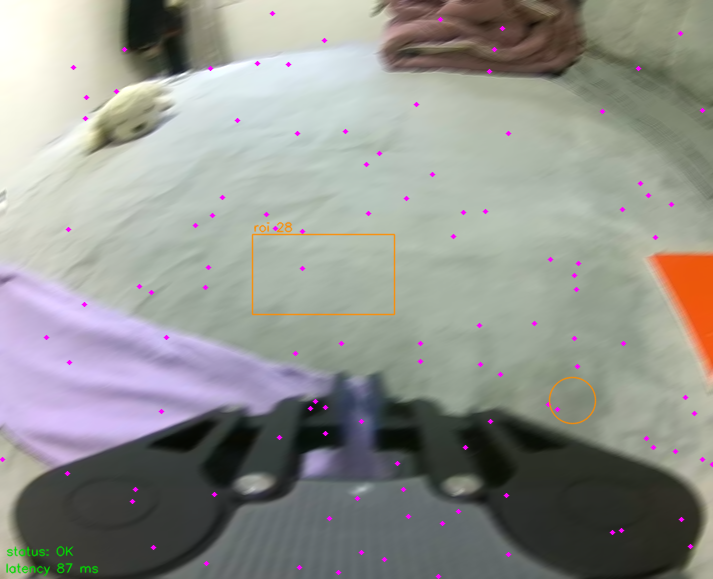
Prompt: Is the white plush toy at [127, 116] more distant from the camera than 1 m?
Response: no

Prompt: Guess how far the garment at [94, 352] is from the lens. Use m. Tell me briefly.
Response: 0.173 m from the camera.

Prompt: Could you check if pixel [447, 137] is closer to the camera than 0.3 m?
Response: no

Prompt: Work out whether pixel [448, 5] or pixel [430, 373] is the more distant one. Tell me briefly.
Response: I'd go with pixel [448, 5].

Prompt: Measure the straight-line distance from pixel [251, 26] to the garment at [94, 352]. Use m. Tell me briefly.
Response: My estimate is 2.714 m.

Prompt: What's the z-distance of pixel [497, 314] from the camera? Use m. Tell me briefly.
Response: Around 0.180 m.

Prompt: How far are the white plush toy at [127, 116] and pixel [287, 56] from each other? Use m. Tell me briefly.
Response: They're about 0.840 m apart.

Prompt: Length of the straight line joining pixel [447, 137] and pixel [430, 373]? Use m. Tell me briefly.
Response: Roughly 0.302 m.

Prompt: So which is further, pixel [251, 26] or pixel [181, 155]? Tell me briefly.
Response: Pixel [251, 26] is further away.

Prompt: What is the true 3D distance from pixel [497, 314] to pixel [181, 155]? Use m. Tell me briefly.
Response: Roughly 0.448 m.

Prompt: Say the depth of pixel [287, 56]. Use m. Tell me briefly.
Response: It's about 1.145 m away.

